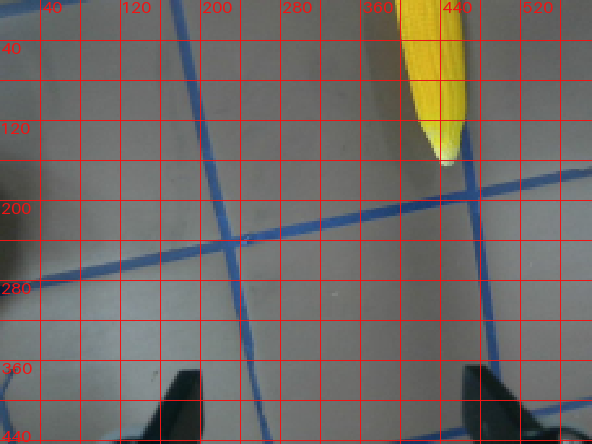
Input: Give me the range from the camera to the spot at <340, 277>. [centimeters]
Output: 41.6 centimetres
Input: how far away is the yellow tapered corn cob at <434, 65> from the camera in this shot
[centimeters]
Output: 35.3 centimetres
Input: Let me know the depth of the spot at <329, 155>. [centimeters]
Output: 39.9 centimetres
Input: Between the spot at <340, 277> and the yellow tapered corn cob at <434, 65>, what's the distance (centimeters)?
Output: 20.5 centimetres
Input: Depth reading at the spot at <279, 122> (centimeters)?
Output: 39.2 centimetres
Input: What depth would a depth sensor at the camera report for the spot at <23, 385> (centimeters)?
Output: 41.1 centimetres
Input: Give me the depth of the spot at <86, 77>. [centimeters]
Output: 37.7 centimetres
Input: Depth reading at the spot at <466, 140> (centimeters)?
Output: 40.5 centimetres
